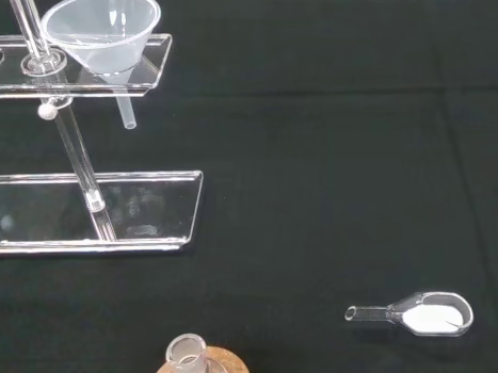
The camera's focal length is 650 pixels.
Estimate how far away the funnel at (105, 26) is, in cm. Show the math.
Actual size ≈ 8.2 cm
Opposite edges: (58, 3), (144, 46)
Size in the image = √((144 − 58)² + (46 − 3)²) = 96 px
Distance from the camera = focal length × actual size ÷ size in the image = 650 × 8.2 ÷ 96 = 55.5 cm
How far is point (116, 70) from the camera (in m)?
0.520
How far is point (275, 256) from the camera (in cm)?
61.2
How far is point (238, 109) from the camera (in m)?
0.778
